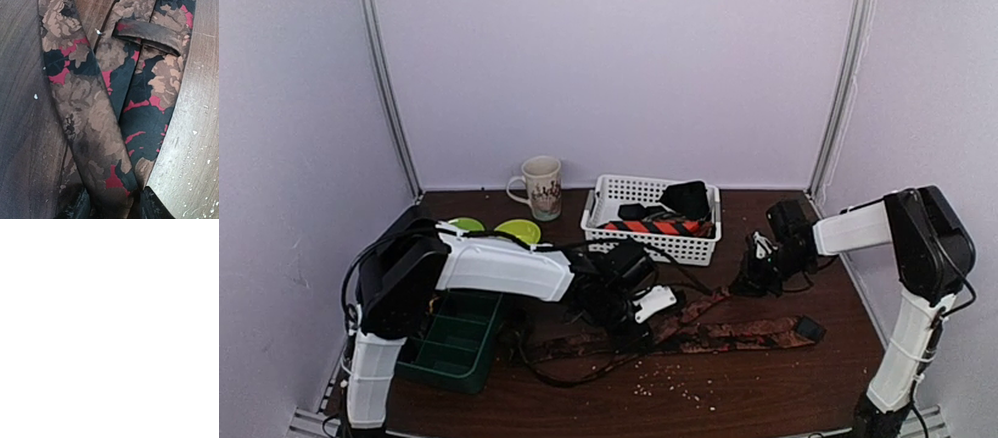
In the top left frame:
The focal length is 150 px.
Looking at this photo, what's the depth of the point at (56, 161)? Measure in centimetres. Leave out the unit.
9.8

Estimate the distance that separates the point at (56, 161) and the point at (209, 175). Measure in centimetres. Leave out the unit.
12.0

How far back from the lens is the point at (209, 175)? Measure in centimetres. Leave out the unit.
10.0

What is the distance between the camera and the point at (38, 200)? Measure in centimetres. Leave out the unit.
9.5

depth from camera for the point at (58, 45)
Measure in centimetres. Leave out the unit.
10.0

